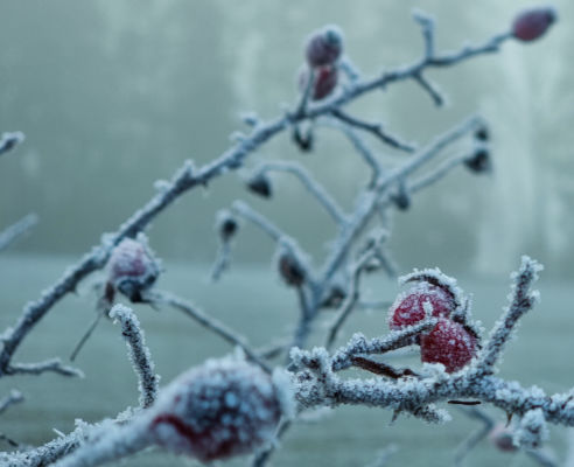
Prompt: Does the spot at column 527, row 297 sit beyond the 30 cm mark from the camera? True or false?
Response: false

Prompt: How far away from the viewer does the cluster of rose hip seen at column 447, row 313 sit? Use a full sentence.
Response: Measured from the camera, the cluster of rose hip seen at column 447, row 313 is 19.0 cm away.

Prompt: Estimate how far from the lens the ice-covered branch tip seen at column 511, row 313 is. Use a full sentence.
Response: The range from the camera to the ice-covered branch tip seen at column 511, row 313 is 16.5 cm.

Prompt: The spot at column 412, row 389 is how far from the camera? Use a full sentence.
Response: The spot at column 412, row 389 sits 16.3 cm from the camera.

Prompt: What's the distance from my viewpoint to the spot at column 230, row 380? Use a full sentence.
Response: Seen from the camera, the spot at column 230, row 380 lies at a depth of 14.1 cm.

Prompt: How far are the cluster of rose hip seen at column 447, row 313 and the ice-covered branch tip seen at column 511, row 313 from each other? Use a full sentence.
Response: The cluster of rose hip seen at column 447, row 313 and the ice-covered branch tip seen at column 511, row 313 sit about 2.6 cm from each other.

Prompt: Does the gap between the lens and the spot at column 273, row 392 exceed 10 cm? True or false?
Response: true

